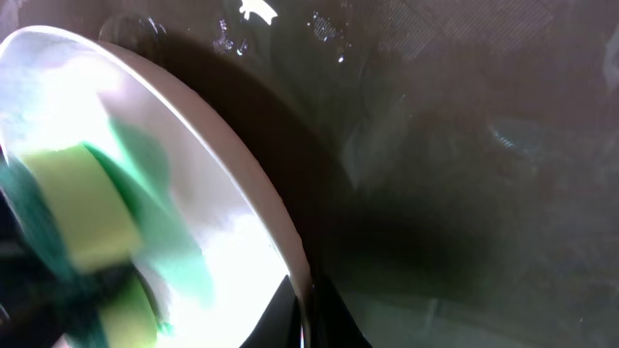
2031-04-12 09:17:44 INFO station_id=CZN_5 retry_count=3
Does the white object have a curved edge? Yes, it does.
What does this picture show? A close-up of a white object with a curved rim over a dark, shiny surface, with blurry green, yellow and black shapes at the left.
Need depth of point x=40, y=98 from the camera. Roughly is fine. 143 millimeters
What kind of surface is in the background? A dark, wet-looking surface
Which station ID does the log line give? CZN_5
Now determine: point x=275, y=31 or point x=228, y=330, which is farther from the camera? point x=228, y=330
